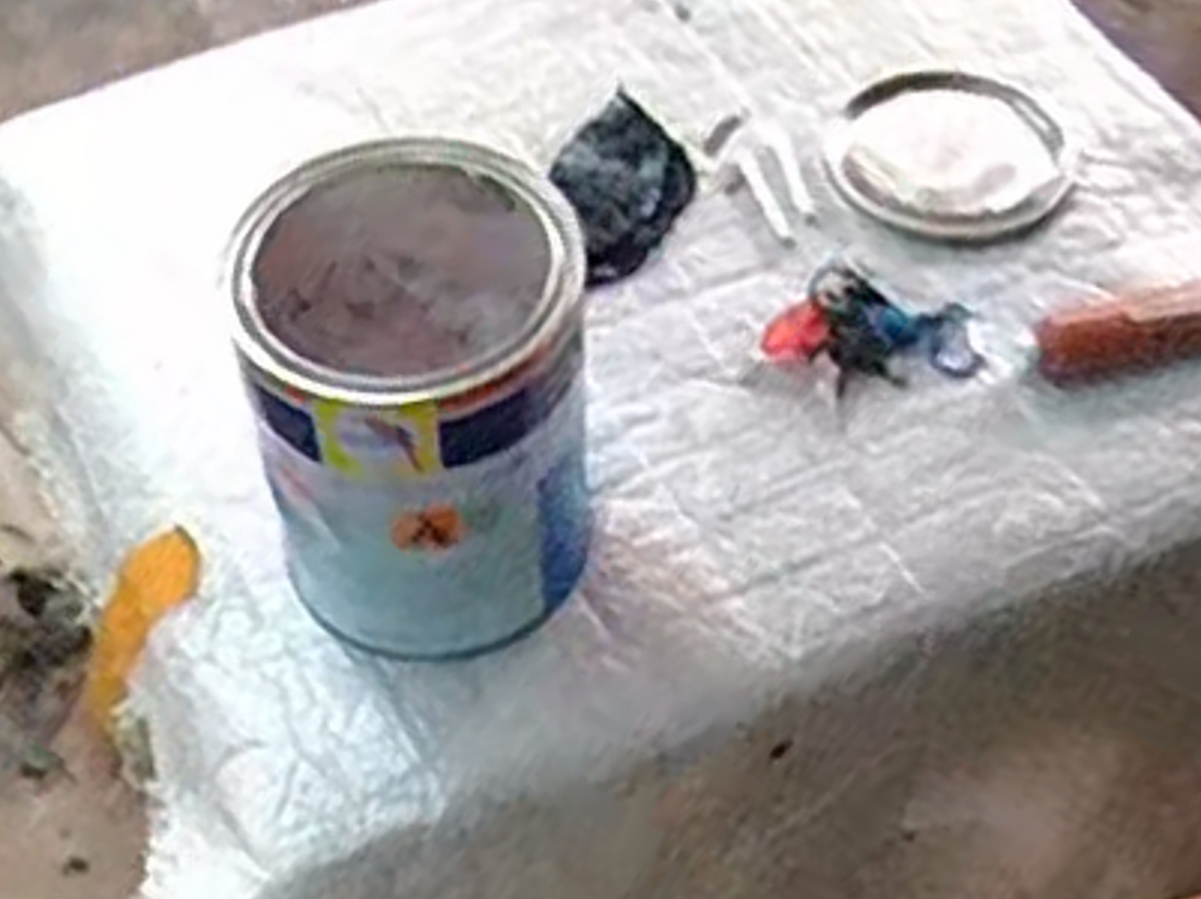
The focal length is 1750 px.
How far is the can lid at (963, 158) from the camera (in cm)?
109.2
